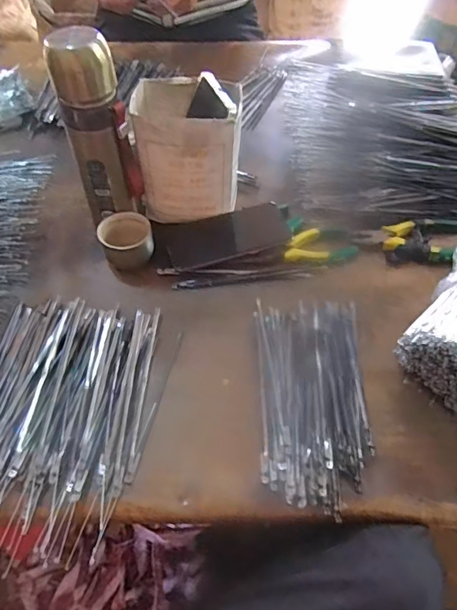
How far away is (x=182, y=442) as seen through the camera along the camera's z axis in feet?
1.497

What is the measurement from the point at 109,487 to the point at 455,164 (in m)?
0.591

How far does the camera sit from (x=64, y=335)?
0.512 metres

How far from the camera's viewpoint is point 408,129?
2.031 ft

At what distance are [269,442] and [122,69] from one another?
703mm

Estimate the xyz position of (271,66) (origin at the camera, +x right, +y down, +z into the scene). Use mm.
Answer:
(80, -441, 863)

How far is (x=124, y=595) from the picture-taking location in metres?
0.795

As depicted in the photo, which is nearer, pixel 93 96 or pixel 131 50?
pixel 93 96

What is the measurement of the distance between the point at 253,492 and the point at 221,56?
0.821 metres

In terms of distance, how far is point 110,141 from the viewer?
0.517m

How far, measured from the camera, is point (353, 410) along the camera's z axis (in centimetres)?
46.2

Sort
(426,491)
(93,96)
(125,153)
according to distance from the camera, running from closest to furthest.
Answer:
(426,491)
(93,96)
(125,153)

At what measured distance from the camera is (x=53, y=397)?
1.544ft

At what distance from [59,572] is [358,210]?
771mm

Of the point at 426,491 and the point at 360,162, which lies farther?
the point at 360,162

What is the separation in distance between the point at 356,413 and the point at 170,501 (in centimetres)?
19.7

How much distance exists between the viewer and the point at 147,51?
891 millimetres

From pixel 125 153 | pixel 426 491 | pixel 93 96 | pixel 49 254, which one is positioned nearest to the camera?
pixel 426 491

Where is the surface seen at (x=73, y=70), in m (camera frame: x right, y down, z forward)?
(-0.149, -0.225, 0.449)

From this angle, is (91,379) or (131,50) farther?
(131,50)

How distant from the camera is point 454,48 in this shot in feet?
4.730

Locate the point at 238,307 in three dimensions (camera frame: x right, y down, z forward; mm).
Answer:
(12, 3, 551)

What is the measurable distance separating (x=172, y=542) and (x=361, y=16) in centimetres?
207.2
